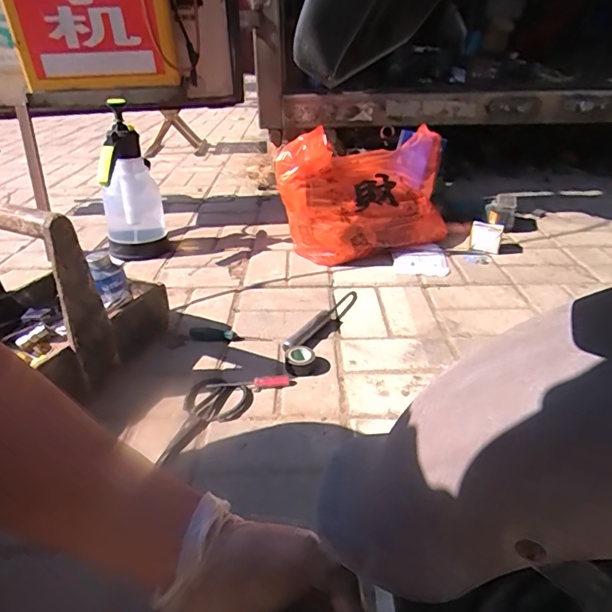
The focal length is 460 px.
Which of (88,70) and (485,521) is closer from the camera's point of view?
(485,521)

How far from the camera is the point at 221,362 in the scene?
780 mm

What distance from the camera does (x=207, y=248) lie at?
1.22 metres

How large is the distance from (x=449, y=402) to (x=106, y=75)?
1252 millimetres

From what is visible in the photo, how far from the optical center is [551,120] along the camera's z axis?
62.25 inches

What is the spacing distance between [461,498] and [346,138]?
5.648 ft

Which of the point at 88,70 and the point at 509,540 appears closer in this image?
the point at 509,540

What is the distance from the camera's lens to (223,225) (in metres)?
1.37

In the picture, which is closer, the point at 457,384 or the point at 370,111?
the point at 457,384

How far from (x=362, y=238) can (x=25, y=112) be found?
90.0 centimetres

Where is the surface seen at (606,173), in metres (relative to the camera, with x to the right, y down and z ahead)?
(1.051, -0.465, 1.620)

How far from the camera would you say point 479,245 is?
1180 millimetres

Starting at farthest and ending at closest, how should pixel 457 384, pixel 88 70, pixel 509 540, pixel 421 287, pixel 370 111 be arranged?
pixel 370 111
pixel 88 70
pixel 421 287
pixel 457 384
pixel 509 540

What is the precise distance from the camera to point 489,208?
1279mm

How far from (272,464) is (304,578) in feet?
1.05

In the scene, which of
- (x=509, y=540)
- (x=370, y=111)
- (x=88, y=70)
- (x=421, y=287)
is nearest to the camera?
(x=509, y=540)

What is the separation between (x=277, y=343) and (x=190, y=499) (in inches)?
21.09

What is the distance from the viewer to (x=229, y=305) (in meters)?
0.95

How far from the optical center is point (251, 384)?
71.6cm

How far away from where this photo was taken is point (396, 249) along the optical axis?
1.13m

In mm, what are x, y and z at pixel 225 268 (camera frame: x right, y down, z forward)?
(-188, -89, 1084)

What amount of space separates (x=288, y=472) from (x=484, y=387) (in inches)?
17.55

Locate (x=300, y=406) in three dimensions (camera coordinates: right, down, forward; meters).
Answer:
(-0.008, 0.149, 0.685)
